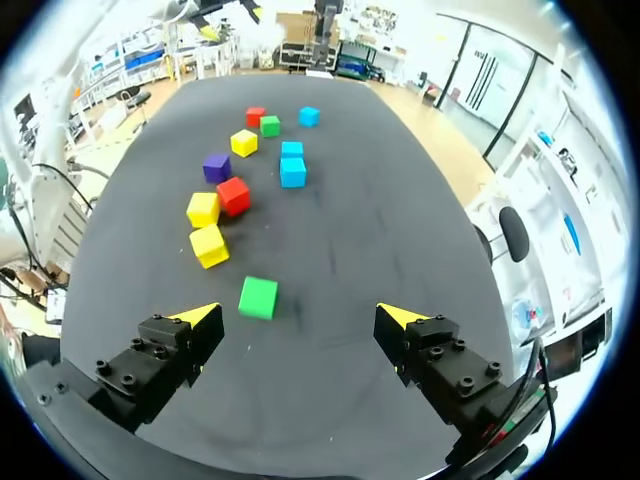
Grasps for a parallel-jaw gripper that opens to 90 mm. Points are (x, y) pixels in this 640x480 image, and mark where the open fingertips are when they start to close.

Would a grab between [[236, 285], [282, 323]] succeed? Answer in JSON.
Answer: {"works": true}

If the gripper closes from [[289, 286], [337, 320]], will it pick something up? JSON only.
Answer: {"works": false, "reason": "finger_hits_object"}

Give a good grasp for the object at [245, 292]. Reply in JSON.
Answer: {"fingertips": [[235, 296], [286, 308]]}

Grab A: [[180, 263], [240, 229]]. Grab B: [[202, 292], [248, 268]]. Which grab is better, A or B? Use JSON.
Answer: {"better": "A", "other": "misses"}

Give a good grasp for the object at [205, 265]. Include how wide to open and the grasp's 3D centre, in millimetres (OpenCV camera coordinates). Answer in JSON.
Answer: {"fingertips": [[191, 260], [234, 240]], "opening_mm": 54, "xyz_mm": [-102, 19, 214]}

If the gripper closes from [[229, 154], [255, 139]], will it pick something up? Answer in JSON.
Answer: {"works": true}

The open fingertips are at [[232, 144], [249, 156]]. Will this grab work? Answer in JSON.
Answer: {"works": true}

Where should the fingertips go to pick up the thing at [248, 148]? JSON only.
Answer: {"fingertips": [[230, 142], [254, 157]]}

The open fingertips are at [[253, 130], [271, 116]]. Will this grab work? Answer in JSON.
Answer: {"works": false, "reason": "slips"}

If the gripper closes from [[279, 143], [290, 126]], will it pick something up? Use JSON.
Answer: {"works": false, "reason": "slips"}

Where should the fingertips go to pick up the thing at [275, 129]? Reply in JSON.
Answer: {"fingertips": [[254, 131], [283, 129]]}

